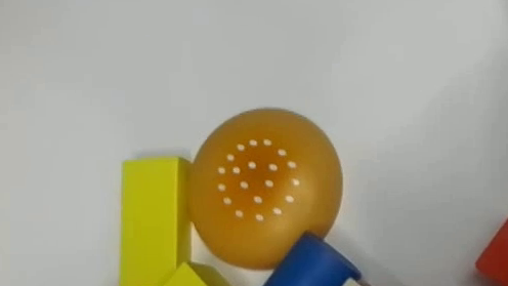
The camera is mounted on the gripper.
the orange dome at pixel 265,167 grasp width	0.067 meters
